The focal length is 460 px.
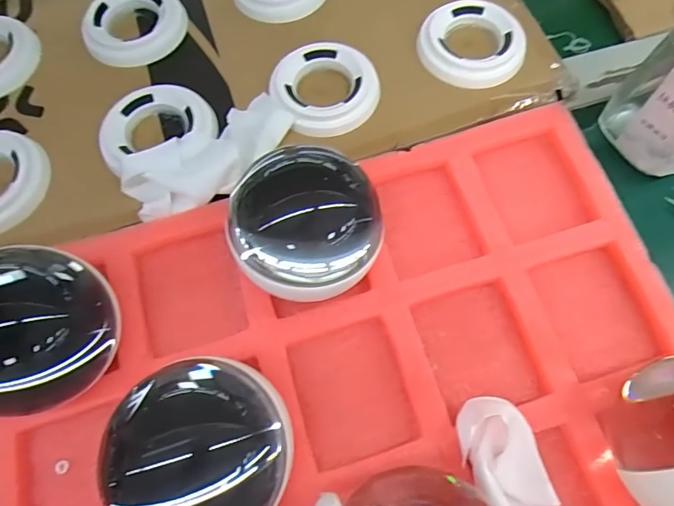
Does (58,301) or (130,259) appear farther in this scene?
(130,259)

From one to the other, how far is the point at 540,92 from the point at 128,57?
28.2 cm

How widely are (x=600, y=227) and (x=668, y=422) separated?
109 millimetres

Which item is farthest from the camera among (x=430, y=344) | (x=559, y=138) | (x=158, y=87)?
(x=158, y=87)

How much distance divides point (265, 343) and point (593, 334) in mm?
176

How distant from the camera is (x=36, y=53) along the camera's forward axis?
0.336 meters

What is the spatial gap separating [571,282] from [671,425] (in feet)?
0.281

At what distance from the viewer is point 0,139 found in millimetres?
292

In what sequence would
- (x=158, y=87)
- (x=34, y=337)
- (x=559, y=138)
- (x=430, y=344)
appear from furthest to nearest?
(x=158, y=87), (x=559, y=138), (x=430, y=344), (x=34, y=337)

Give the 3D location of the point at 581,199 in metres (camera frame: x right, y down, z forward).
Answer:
(0.143, -0.031, 0.267)

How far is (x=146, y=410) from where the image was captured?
0.188m

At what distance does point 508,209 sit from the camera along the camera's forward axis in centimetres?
26.8

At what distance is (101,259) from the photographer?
0.858ft

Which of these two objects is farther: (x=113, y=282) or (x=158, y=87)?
(x=158, y=87)

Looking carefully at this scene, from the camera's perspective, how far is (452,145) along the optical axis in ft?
0.926

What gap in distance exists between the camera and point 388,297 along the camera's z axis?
25.3 centimetres

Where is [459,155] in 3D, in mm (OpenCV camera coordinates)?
(74, -59, 279)

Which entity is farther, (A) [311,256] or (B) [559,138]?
(B) [559,138]

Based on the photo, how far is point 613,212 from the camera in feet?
0.857

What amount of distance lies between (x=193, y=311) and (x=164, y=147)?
0.339 feet

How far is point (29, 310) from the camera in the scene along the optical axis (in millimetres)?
206

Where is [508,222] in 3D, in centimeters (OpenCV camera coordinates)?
(9.9, -1.8, 26.5)

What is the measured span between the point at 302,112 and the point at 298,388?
16.6cm
